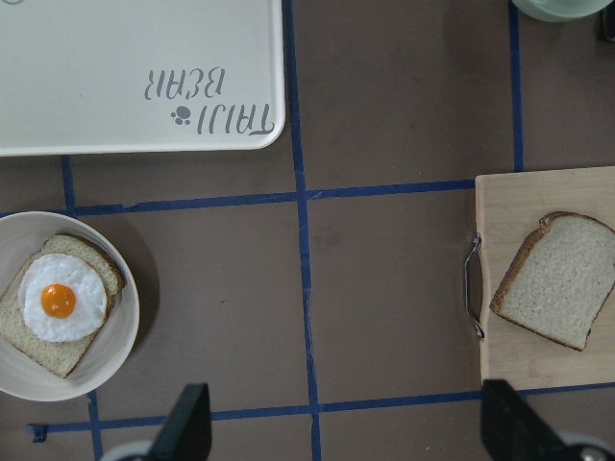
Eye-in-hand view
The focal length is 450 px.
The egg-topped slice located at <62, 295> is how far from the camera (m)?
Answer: The egg-topped slice located at <62, 295> has a depth from the camera of 0.451 m.
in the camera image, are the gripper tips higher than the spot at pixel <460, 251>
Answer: No.
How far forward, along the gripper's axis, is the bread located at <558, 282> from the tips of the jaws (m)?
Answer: Ignoring sideways offset, the bread located at <558, 282> is ahead of the fingertips along the gripper's axis by 0.305 m.
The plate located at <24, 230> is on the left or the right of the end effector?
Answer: In the photo, the plate located at <24, 230> is found to the left of the gripper.
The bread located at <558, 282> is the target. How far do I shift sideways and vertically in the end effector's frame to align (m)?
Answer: The in-plane displacement from the gripper axis to the bread located at <558, 282> amounts to 0.247 m right and 0.031 m down.
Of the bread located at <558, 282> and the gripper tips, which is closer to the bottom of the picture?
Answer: The gripper tips are nearer the bottom of the picture than the bread located at <558, 282>.
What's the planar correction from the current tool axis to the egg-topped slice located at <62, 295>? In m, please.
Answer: To center the egg-topped slice located at <62, 295> on the tool axis, the gripper moves 0.262 m left and 0.040 m down.
